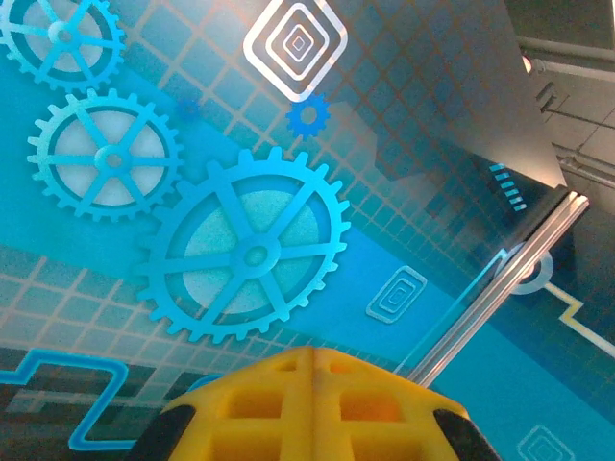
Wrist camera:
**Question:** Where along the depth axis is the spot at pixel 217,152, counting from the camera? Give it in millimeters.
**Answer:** Approximately 381 millimeters.

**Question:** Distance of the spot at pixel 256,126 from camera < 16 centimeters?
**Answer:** Nope

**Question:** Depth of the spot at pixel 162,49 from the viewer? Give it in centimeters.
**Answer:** Around 30.9 centimeters.

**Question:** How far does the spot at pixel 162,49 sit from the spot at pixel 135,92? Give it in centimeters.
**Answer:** I get 4.3 centimeters.

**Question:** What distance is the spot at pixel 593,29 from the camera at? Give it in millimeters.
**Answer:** The spot at pixel 593,29 sits about 2417 millimeters away.

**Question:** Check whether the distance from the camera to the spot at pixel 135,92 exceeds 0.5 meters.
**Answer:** Nope

